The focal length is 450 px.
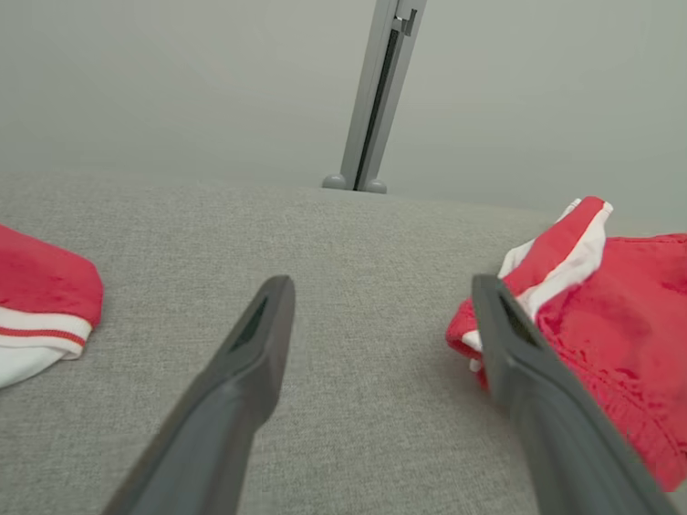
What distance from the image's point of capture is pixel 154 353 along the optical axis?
20.7cm

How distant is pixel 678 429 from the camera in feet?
0.531

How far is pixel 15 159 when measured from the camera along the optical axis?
645mm

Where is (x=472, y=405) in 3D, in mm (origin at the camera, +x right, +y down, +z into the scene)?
(63, 72, 212)

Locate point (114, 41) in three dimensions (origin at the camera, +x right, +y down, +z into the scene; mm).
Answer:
(-284, -270, 586)

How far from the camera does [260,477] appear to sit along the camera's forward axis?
6.65 inches

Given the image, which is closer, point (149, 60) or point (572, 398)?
point (572, 398)

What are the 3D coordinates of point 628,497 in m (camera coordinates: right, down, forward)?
(0.037, 0.031, 0.054)

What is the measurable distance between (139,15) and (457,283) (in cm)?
53.0

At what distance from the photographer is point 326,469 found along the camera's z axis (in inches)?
6.91

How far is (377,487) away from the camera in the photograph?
0.568 ft

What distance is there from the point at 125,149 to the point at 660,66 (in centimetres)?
87.9

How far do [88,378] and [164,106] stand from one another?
0.535 meters

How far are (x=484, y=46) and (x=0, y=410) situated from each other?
2.319 feet

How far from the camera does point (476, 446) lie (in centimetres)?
19.4

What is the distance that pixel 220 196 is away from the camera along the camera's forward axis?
354 millimetres

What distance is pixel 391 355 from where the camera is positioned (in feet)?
0.755

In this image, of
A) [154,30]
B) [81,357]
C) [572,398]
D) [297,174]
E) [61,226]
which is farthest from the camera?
[297,174]

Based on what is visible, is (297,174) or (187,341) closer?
(187,341)

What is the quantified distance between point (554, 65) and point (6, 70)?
0.769 metres

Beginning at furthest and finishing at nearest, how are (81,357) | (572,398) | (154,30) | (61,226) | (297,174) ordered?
(297,174), (154,30), (61,226), (81,357), (572,398)

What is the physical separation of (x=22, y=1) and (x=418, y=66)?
501mm

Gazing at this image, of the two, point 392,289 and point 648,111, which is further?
point 648,111
